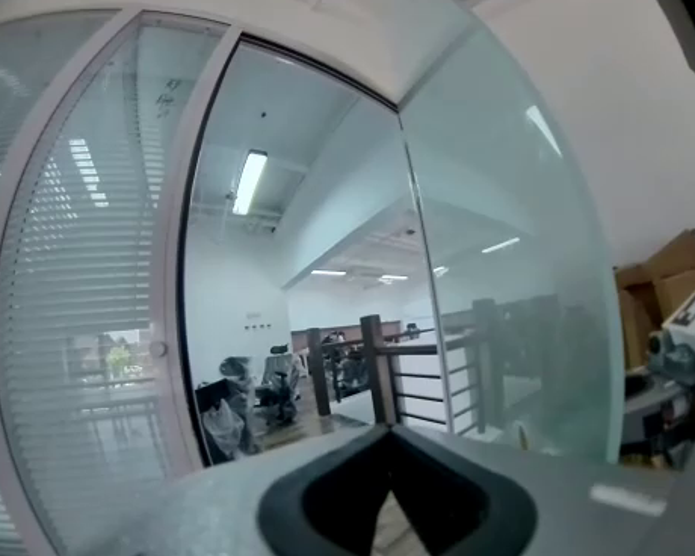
Query: Length of the straight line joining the spot at pixel (500, 242) and the spot at pixel (464, 307) in cm? Roughly is fine.
Result: Going straight from the spot at pixel (500, 242) to the spot at pixel (464, 307) covers 31 cm.
Query: What's the camera depth reading for the spot at pixel (172, 289) in cm? Roughly is fine.
Result: Seen from the camera, the spot at pixel (172, 289) lies at a depth of 39 cm.
Query: How much distance separates the camera from the spot at pixel (319, 142) in cm? Roughly is fine.
Result: The spot at pixel (319, 142) lies at roughly 260 cm from the camera.
